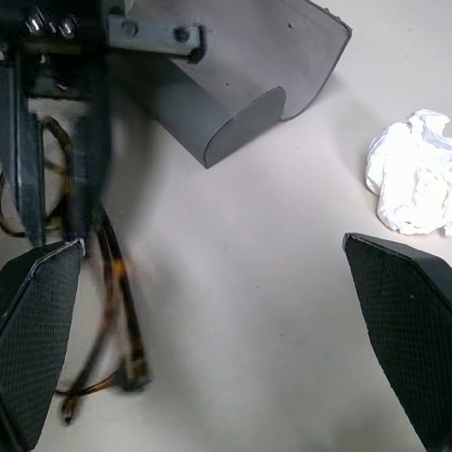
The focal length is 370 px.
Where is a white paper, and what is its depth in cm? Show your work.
Position in the image: (418, 171)
Opposite edges: (392, 229), (445, 115)
Size in pixels = √((445 - 392)² + (229 - 115)²) = 126 px
Physical size ≈ 6.3 cm
Distance = focal length · physical size / size in pixels = 370 · 6.3 / 126 = 18.5 cm
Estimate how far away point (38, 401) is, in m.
0.07
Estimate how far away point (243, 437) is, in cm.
13.9
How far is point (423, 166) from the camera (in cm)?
18.4
